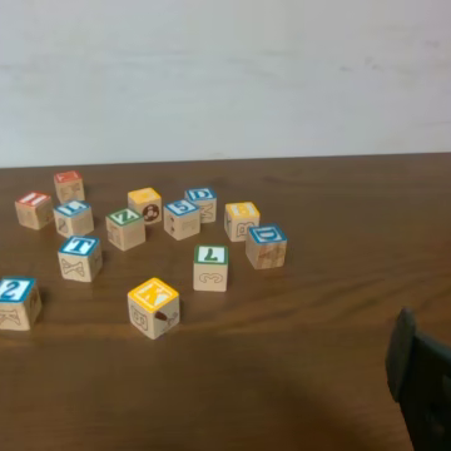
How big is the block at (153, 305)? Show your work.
True span ≈ 4.0 cm
Opposite edges: (140, 286), (169, 328)
Span in pixels = sqrt((169 - 140)^2 + (328 - 286)^2) = 51 px
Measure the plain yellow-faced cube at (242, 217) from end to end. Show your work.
True span ≈ 3.9 cm
Opposite edges: (242, 203), (242, 241)
Span in pixels = 241 - 203 = 38 px
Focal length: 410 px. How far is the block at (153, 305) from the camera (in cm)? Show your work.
Depth = focal length * true span / span in pixels = 410 * 4.0 / 51 = 32.2 cm
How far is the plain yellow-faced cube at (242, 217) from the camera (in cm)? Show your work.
Depth = focal length * true span / span in pixels = 410 * 3.9 / 38 = 42.1 cm
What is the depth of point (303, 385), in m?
0.282
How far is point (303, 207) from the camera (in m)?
0.499
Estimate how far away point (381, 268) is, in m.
0.392
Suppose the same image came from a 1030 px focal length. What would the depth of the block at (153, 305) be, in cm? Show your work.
Depth = focal length * true span / span in pixels = 1030 * 4.0 / 51 = 80.8 cm
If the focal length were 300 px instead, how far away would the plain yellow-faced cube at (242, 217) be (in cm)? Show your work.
Depth = focal length * true span / span in pixels = 300 * 3.9 / 38 = 30.8 cm
